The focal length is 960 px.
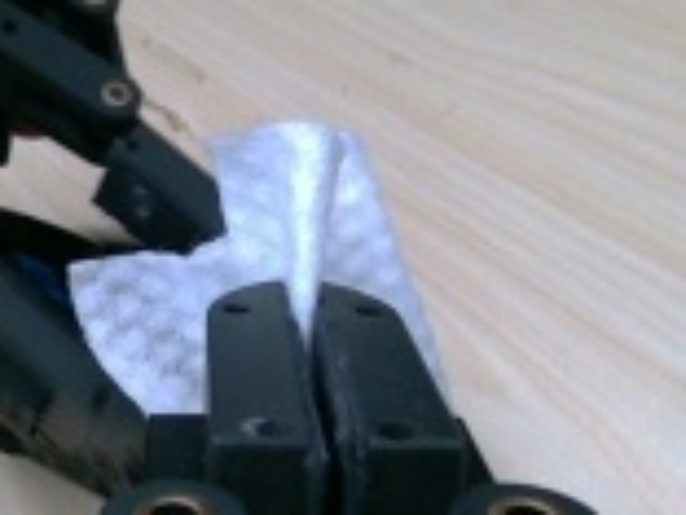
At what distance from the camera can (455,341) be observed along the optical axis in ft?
0.807

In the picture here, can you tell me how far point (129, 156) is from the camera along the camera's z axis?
17.1 centimetres

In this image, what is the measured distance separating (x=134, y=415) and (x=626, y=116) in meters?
0.211

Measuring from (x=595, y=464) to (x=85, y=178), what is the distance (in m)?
0.207

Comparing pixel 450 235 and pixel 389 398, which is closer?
pixel 389 398

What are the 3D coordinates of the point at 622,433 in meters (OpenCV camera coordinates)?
(0.059, 0.038, 0.217)

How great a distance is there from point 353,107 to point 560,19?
0.275ft

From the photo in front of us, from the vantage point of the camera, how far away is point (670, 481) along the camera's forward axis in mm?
206

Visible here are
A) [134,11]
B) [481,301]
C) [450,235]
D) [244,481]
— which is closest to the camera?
[244,481]

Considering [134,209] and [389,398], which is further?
[134,209]

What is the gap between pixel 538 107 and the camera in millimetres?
323

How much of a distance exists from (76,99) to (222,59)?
227 mm

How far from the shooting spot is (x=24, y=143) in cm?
36.7

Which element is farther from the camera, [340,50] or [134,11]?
[134,11]

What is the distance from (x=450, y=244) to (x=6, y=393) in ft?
0.498

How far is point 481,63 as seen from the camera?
0.351 meters

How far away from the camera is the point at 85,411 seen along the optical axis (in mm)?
149

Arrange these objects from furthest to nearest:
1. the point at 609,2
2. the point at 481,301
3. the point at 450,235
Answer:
the point at 609,2, the point at 450,235, the point at 481,301

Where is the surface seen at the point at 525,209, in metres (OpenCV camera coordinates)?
(0.050, -0.013, 0.283)

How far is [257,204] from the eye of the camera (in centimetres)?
13.6

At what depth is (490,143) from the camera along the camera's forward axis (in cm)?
31.1

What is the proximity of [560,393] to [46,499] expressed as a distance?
0.408ft

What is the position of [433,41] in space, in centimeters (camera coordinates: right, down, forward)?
(3.2, -8.1, 37.1)
